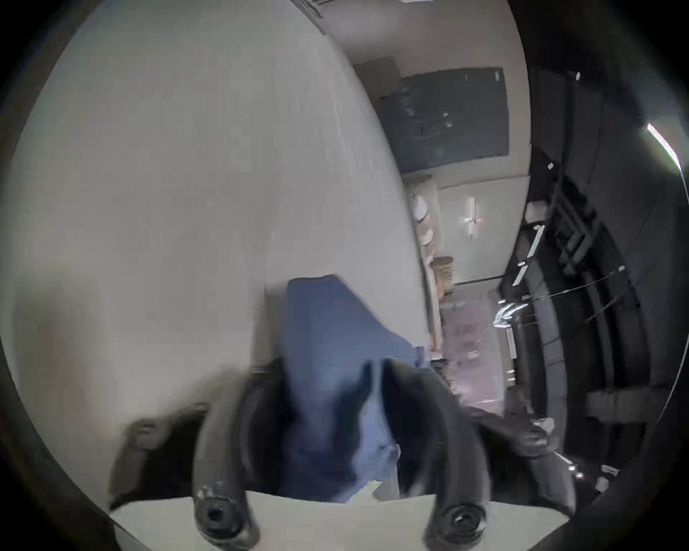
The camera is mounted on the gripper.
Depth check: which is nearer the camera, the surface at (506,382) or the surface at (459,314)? surface at (506,382)
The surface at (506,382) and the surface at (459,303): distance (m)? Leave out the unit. 3.20
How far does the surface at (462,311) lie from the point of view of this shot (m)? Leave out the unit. 6.68
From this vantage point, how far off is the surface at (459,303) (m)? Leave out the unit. 6.48
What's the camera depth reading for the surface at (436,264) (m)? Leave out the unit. 4.52
